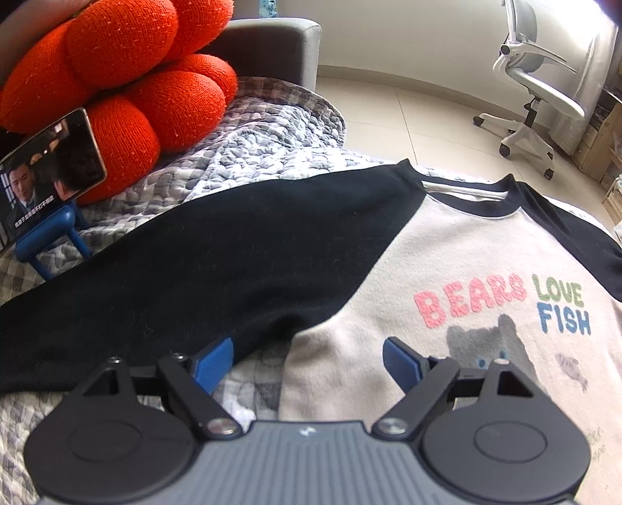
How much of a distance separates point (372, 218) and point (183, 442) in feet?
0.664

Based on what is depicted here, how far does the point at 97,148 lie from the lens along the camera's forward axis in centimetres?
18.8

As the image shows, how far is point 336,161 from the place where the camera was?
0.928 feet

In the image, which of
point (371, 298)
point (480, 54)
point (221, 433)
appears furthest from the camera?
point (480, 54)

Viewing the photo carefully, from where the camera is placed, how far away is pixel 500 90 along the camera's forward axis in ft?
4.558

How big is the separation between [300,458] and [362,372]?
0.111 m

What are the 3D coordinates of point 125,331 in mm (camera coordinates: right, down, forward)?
(-124, 39, 169)

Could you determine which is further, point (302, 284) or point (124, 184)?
point (124, 184)

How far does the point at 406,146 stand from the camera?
110.8cm

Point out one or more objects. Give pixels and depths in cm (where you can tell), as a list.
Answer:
- white office chair [544, 89]
- beige shirt [389, 272]: 19.5 cm
- blue stand [51, 241]
- phone [51, 167]
- orange knotted cushion [156, 78]: 25.6 cm

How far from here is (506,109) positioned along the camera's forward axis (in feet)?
4.861

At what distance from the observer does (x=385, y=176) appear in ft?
0.833

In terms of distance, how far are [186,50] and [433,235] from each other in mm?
353

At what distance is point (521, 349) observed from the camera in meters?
0.165

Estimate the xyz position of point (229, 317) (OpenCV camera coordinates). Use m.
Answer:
(-0.047, 0.027, 0.170)

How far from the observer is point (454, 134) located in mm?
1234

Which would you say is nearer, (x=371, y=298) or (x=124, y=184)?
(x=371, y=298)

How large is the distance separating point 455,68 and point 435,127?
0.700m
